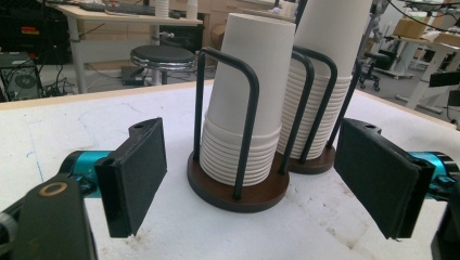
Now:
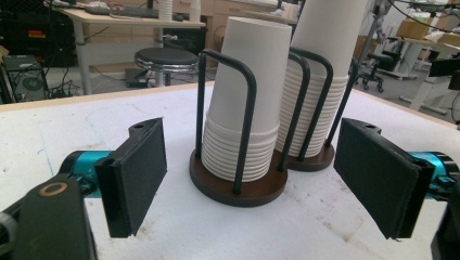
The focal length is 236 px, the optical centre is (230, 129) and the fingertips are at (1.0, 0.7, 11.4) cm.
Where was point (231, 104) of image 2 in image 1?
[231, 105]
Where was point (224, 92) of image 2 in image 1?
[224, 92]
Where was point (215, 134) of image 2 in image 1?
[214, 137]
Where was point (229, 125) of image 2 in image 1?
[229, 127]
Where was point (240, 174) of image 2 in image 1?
[240, 179]
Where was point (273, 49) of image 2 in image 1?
[276, 47]
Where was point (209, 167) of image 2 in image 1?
[208, 171]
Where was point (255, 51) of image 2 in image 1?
[257, 50]
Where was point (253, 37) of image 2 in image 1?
[255, 34]
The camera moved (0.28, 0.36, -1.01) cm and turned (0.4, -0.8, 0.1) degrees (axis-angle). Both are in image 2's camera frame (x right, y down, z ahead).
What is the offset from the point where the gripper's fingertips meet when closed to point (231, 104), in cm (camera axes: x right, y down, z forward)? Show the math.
Match in image 1: (231, 105)
Lens distortion: small
Without the rotation = (231, 105) rotated by (-0.4, 0.8, -0.1) degrees = (234, 107)
Disparity in x = 234 − 231 = 3 px, too small to triangulate
Estimated depth ≈ 20.2 cm
Right of the camera = (x − centre x) × depth / focal length = (231 − 230) × 20.2 / 236 = 0.1 cm
Down from the camera = (y − centre y) × depth / focal length = (104 − 129) × 20.2 / 236 = -2.1 cm
From the fingertips = (right, down, depth) − fingertips = (0.1, -2.1, 20.2) − (1.0, 0.7, 11.4) = (-0.9, -2.8, 8.8) cm
Would closing now pinch that exact spot? no
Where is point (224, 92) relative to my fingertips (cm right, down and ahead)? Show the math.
Match in image 1: (224, 92)
Lens distortion: small
Without the rotation = (224, 92) rotated by (-0.4, 0.8, -0.1) degrees = (227, 94)
Disparity in x = 227 − 224 = 3 px, too small to triangulate
Estimated depth ≈ 20.4 cm
Right of the camera = (x − centre x) × depth / focal length = (224 − 230) × 20.4 / 236 = -0.5 cm
Down from the camera = (y − centre y) × depth / focal length = (92 − 129) × 20.4 / 236 = -3.2 cm
From the fingertips = (right, down, depth) − fingertips = (-0.5, -3.2, 20.4) − (1.0, 0.7, 11.4) = (-1.5, -3.9, 9.0) cm
Would closing now pinch that exact spot? no
